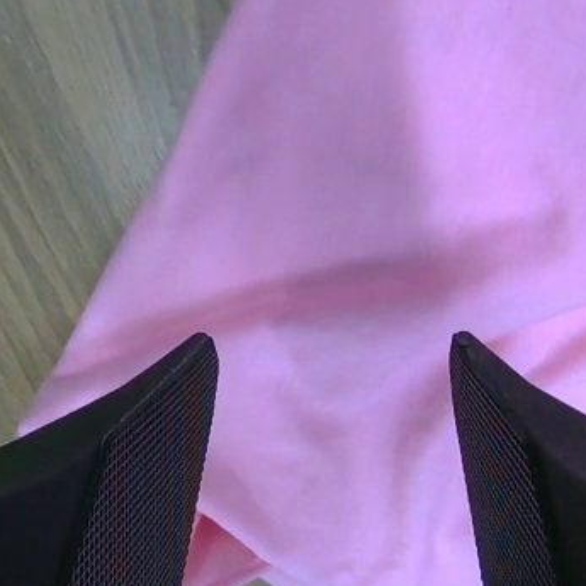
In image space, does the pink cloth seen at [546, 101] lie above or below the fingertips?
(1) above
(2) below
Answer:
1
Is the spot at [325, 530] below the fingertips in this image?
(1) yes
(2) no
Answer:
1
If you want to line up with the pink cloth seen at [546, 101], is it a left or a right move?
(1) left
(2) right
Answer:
2
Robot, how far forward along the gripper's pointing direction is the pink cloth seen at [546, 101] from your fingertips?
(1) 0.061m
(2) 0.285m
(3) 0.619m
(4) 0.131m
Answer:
1
